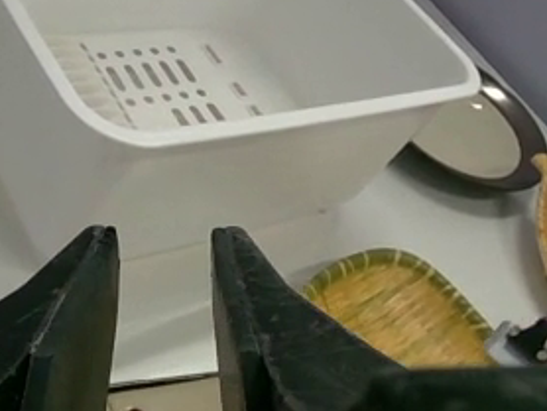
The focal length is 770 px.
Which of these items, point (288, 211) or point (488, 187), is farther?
point (488, 187)

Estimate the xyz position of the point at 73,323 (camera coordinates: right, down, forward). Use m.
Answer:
(-0.027, 0.016, 0.103)

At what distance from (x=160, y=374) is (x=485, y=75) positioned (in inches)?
22.41

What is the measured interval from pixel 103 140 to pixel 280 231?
0.263 metres

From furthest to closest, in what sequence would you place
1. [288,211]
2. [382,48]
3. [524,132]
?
[524,132]
[382,48]
[288,211]

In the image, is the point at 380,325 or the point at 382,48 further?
the point at 382,48

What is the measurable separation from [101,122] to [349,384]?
0.329 meters

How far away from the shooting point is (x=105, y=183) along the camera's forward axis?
1.377ft

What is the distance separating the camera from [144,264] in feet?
1.785

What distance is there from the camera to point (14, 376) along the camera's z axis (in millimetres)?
76

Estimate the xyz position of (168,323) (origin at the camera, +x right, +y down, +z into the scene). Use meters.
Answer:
(-0.072, 0.080, 0.524)

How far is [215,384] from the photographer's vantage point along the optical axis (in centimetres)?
50.2

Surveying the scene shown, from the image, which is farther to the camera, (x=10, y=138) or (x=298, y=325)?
(x=10, y=138)

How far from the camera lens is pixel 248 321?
9.6cm

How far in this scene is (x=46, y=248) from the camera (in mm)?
491

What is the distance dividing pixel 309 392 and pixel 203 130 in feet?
1.112

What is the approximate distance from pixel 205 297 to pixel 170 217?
9.0 cm

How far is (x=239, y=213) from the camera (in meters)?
0.543

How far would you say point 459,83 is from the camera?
596 mm

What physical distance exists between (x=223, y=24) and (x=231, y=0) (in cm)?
2.5

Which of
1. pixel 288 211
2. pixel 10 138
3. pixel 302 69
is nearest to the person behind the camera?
pixel 10 138

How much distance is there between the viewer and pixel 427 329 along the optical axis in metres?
0.610

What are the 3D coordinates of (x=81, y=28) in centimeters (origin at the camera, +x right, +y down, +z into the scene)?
(-16.5, -15.2, 64.0)
